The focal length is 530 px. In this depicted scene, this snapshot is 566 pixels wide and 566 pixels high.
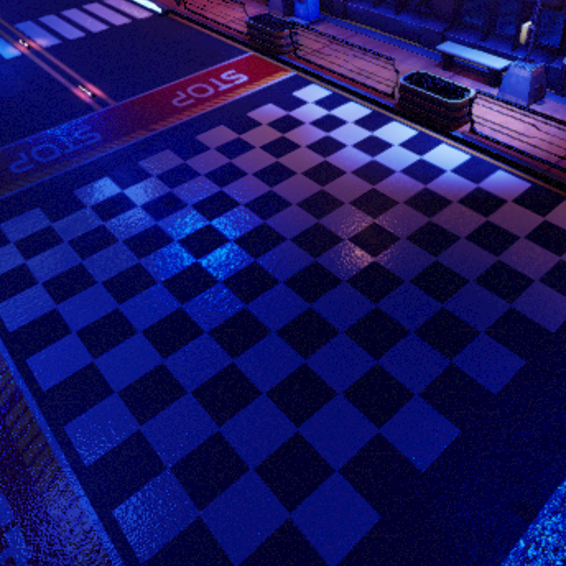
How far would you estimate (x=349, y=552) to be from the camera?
743 cm

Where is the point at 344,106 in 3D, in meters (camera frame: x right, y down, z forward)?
(1.95, -5.55, 15.82)

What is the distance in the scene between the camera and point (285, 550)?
7578mm

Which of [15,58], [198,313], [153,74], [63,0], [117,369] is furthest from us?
[63,0]

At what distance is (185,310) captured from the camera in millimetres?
10808

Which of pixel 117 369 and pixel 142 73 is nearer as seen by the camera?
pixel 117 369

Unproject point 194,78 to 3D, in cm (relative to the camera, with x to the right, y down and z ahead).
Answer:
(-302, -723, 1823)

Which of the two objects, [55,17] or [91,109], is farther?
[55,17]

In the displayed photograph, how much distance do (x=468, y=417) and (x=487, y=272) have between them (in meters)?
3.34

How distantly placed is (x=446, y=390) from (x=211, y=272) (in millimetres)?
5404

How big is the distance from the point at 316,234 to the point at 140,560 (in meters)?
6.86

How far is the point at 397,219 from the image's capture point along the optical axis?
11.9 metres

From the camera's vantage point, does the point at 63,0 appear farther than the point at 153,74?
Yes

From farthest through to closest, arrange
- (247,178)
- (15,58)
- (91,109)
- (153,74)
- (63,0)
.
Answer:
(63,0) > (15,58) > (153,74) > (91,109) > (247,178)

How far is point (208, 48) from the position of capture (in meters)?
20.0

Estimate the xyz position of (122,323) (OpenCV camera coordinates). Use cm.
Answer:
(-305, 72, 1077)

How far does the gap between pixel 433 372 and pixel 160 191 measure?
27.3ft

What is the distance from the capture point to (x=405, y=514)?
7631 mm

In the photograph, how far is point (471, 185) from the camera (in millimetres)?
12446

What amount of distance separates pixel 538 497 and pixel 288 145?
10.5 m

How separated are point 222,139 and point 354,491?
10588mm

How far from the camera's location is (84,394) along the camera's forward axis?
9.76 m

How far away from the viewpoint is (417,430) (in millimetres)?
8424
